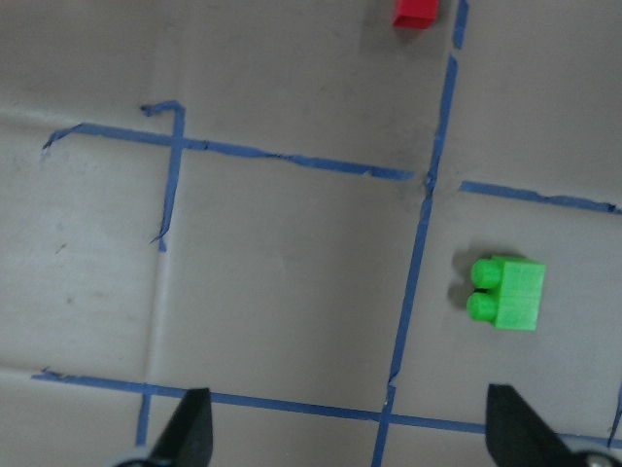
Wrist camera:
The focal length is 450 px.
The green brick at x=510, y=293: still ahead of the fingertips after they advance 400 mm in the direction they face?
nope
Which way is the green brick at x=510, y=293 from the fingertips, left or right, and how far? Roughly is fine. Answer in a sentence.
To line the gripper up with the green brick at x=510, y=293, it needs to move 16 cm to the right.
